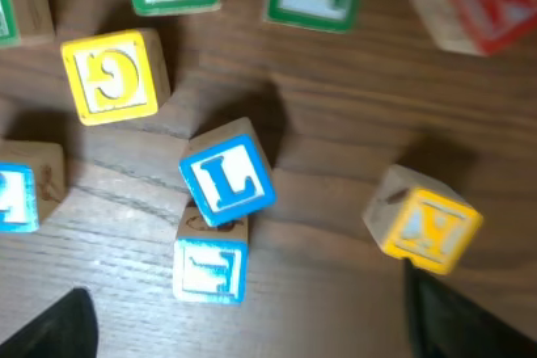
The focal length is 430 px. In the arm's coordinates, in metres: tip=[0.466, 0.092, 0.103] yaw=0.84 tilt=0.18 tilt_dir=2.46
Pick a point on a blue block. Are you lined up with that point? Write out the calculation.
Blue block: at (210, 260)
Where the gripper would land: (238, 201)
Offset right in the image ≈ -0.011 m
Offset up in the image ≈ -0.026 m
Image right, in the arm's axes = (cos(yaw), sin(yaw)) = (cos(0.84), sin(0.84)) = (0.667, 0.745)
Image up, in the arm's axes = (-sin(yaw), cos(yaw)) = (-0.745, 0.667)
Move = offset right × image right + offset up × image up = -0.011 × (0.667, 0.745) + (-0.026) × (-0.745, 0.667) = (0.012, -0.026) m
Goal = tip + move = (0.466, 0.092) + (0.012, -0.026) = (0.478, 0.066) m
Length of the move = √(0.012² + (-0.026)²) = 0.029 m
Lined up (within 0.02 m)? 0.029 ≥ 0.02, so no
